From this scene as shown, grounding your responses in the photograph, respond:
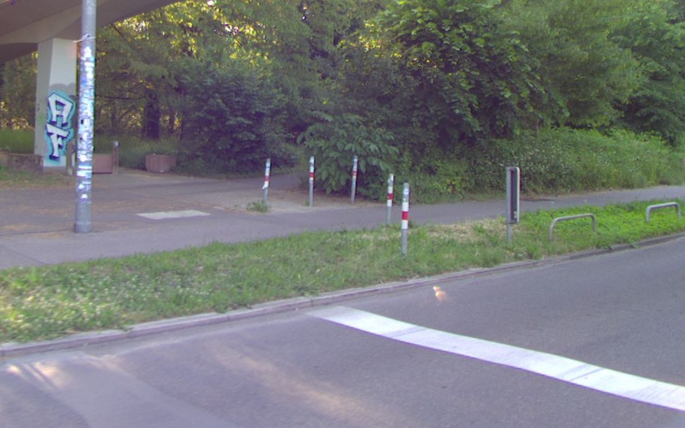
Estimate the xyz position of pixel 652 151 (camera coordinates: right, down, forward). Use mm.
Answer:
(10587, -2176, 27337)

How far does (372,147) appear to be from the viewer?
1614cm

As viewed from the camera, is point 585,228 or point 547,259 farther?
point 585,228

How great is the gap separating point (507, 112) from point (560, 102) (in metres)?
3.52

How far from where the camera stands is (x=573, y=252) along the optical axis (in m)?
10.9

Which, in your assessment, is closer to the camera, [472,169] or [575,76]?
[472,169]

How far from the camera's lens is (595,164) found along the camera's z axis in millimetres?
22836

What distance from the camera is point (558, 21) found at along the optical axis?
19.9 metres

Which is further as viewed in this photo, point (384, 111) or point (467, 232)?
point (384, 111)

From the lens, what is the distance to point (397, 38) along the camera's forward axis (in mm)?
17843

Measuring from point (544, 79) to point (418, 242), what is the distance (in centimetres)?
1065

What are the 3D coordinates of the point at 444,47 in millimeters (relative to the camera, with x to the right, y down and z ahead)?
(2514, -3888, 18070)

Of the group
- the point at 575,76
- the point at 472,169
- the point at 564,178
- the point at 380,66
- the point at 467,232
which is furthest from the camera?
the point at 564,178

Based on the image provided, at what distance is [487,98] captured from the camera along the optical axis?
17639 mm

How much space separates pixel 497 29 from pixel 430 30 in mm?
1798

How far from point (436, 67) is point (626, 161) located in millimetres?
10358

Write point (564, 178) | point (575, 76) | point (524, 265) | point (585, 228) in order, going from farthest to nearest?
1. point (564, 178)
2. point (575, 76)
3. point (585, 228)
4. point (524, 265)

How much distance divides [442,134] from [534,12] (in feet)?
12.8

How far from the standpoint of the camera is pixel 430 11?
58.6 ft

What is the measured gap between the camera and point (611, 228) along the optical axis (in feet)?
40.9

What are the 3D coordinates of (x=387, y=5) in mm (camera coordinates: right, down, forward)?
(1485, -6008, 22058)

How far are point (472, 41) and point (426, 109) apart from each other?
2.33m

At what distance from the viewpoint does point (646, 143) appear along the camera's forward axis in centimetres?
2754
